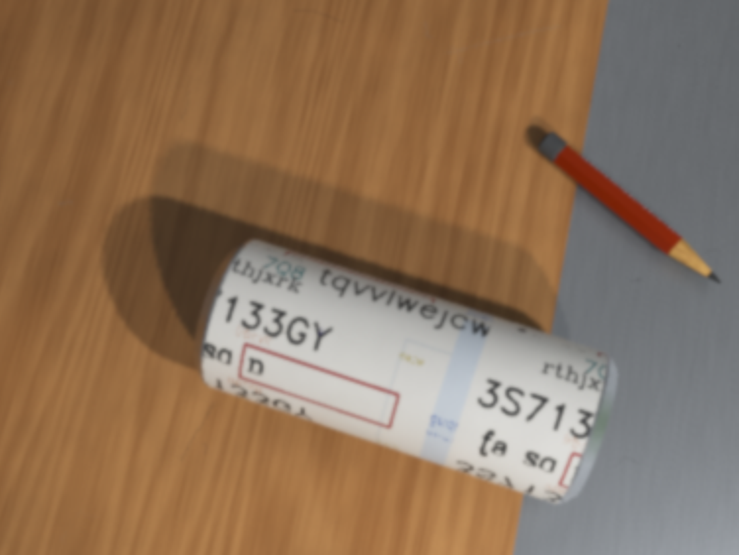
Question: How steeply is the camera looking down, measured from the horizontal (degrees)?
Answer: 71

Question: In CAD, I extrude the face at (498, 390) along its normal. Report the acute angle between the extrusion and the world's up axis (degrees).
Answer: 6

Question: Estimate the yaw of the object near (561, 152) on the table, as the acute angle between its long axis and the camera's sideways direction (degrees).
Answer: 43

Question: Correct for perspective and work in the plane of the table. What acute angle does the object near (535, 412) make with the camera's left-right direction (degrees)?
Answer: 19

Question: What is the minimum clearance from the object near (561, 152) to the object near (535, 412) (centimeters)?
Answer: 5.7

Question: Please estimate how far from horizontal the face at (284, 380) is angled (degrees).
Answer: 49

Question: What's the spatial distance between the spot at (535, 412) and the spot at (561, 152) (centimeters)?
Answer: 11.9

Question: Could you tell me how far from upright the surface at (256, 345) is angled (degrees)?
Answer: 61

